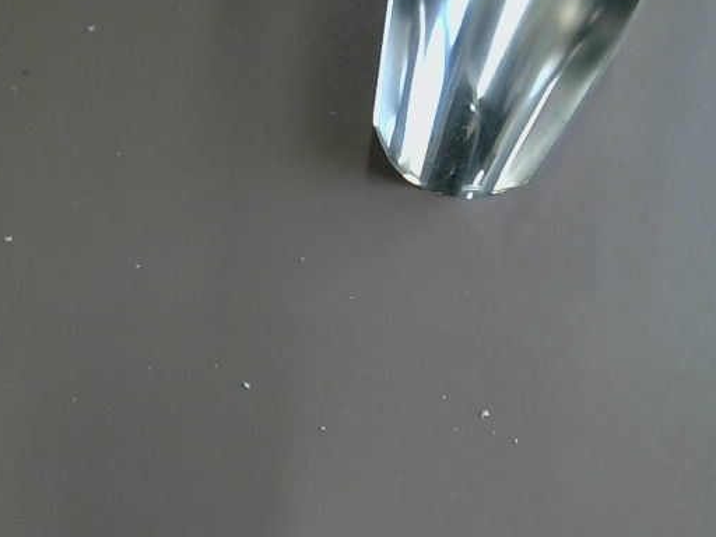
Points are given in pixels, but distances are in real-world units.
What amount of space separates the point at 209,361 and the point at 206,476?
0.159 feet

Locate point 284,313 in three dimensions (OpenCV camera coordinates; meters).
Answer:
(-0.031, 0.019, 0.275)

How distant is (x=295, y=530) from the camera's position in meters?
0.271

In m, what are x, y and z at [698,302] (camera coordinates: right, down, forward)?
(0.148, 0.015, 0.279)

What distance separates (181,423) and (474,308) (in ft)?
0.440

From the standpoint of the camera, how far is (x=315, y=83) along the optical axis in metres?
0.280

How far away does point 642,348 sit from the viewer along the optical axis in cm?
27.8

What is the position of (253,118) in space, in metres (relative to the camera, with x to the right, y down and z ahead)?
(-0.044, -0.064, 0.279)

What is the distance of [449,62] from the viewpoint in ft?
0.867

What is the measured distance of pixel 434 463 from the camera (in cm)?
27.4

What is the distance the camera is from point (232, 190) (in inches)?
10.91

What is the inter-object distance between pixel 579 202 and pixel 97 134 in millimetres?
208

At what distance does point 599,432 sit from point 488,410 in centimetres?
4.9

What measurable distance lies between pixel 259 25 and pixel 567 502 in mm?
243

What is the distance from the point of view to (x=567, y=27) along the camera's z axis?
0.882 feet

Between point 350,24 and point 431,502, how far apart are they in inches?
8.19

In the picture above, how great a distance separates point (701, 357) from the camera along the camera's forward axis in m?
0.278

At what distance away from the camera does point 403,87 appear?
0.264 meters
